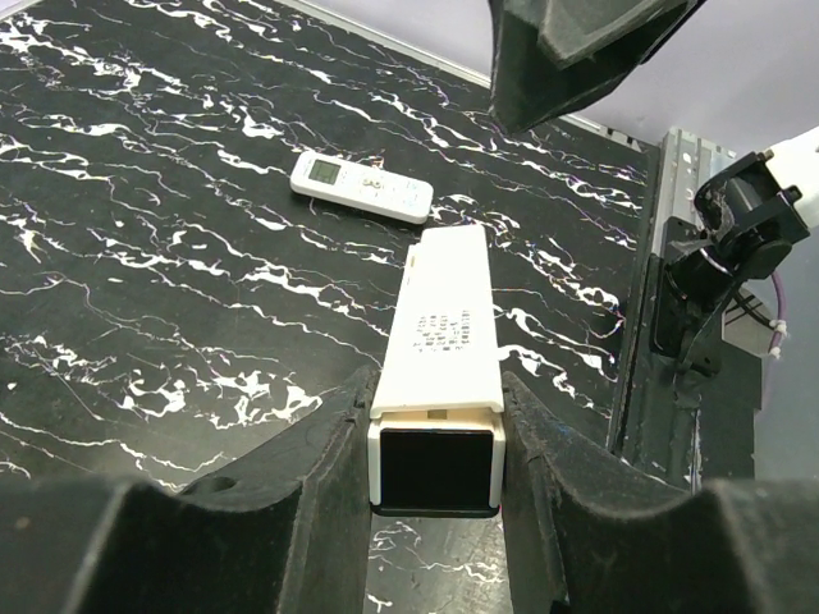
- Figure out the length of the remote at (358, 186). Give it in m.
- Somewhere around 0.13 m.
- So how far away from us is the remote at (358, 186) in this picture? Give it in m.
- Depth: 0.52 m.
